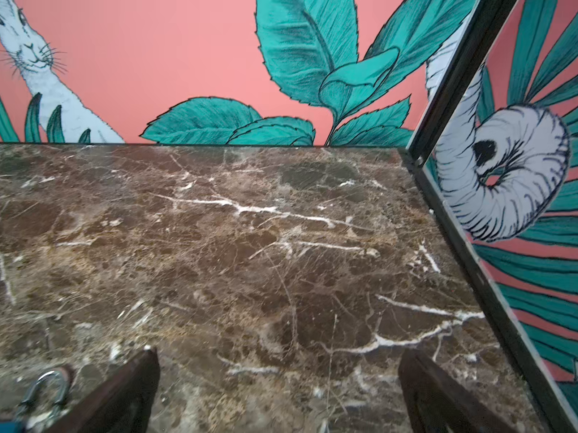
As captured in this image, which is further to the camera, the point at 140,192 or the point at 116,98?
the point at 116,98

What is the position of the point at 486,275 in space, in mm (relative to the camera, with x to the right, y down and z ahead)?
(277, 79, 353)

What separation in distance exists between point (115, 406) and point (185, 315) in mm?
202

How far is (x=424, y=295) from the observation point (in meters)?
0.286

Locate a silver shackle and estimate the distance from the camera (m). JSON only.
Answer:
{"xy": [46, 388], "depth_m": 0.203}

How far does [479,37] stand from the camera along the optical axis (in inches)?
14.63

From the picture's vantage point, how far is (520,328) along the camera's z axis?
30.7 cm

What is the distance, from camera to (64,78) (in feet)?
1.279

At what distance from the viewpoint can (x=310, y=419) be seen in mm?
206

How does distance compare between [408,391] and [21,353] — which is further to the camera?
[21,353]

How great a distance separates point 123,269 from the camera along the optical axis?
0.921ft

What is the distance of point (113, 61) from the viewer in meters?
0.381

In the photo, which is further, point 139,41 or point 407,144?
point 407,144

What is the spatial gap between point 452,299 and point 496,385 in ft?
0.262

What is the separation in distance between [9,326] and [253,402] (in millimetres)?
262

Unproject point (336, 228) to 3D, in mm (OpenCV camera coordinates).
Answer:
(65, 17, 341)

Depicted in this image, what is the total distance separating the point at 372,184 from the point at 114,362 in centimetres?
39.5

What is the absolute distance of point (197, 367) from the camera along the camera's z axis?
0.734 ft
